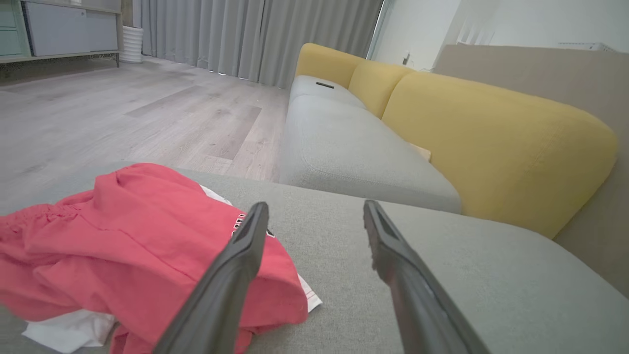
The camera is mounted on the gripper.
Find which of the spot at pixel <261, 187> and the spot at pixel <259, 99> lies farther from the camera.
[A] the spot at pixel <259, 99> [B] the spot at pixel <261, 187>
A
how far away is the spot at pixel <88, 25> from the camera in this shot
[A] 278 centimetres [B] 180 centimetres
B
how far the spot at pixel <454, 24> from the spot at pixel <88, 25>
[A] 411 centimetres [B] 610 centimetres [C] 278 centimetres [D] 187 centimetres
C
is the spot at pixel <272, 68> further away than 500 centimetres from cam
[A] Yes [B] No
B
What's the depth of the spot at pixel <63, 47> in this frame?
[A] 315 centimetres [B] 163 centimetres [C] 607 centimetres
B
